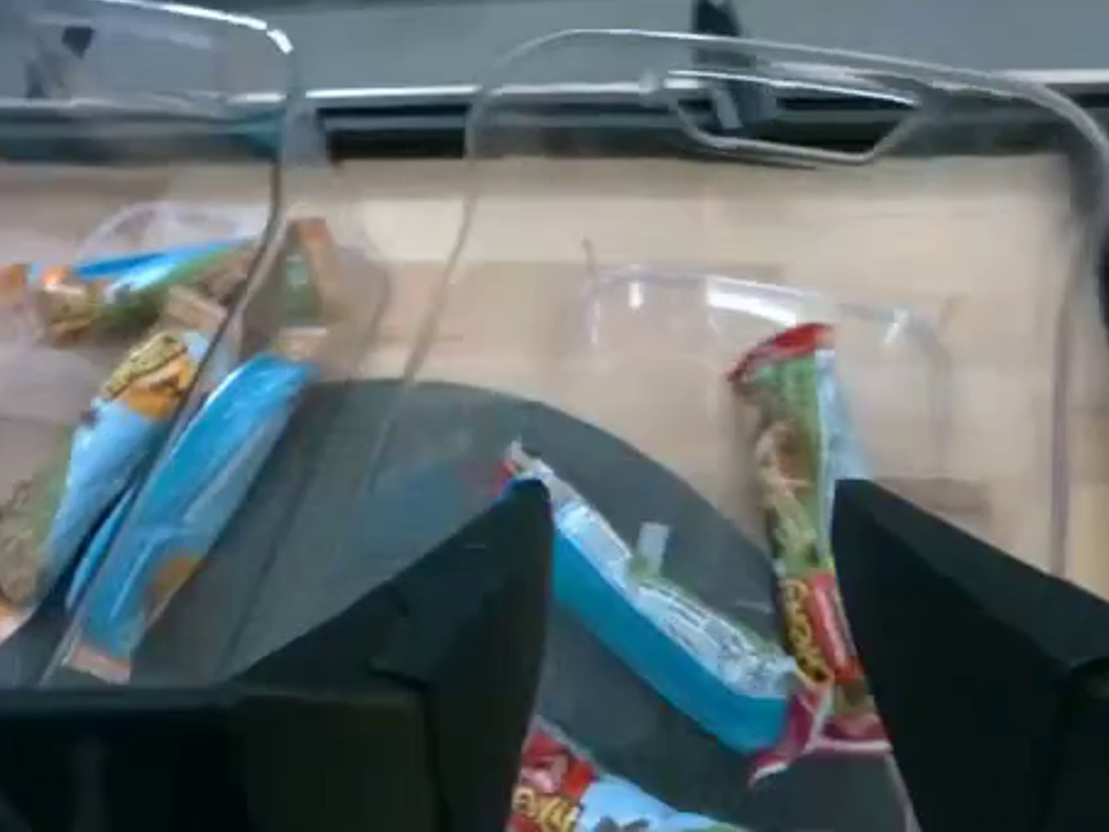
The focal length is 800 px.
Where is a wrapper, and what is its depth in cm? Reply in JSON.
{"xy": [782, 380], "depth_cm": 26.7}
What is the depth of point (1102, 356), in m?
0.281
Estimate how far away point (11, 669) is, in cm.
27.6
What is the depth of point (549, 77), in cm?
34.0
